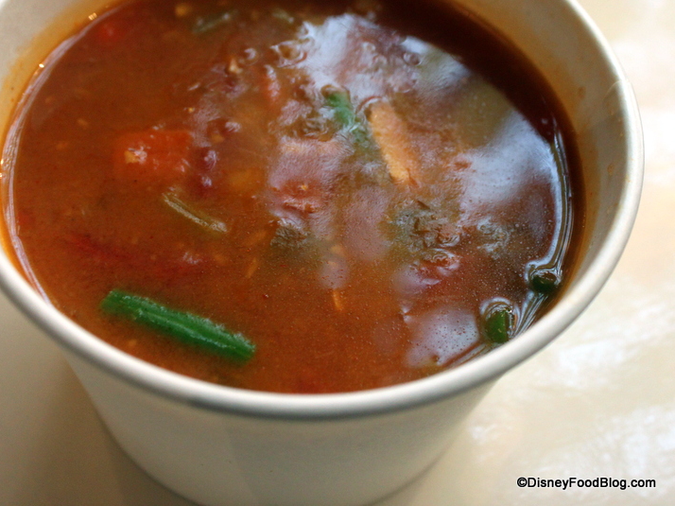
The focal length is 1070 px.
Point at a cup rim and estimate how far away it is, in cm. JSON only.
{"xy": [246, 396], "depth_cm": 13.3}
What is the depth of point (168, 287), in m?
0.171
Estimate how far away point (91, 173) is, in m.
0.184
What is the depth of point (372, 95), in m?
0.199
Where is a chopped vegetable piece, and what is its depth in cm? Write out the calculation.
Position in the image: (180, 325)
Endpoints: (106, 297), (253, 352)
Size in the image = √((253 - 106)² + (352 - 297)²) = 157 px
Physical size ≈ 2.4 cm
Distance from the camera = focal length × physical size / size in the image = 1070 × 2.4 / 157 = 16.4 cm
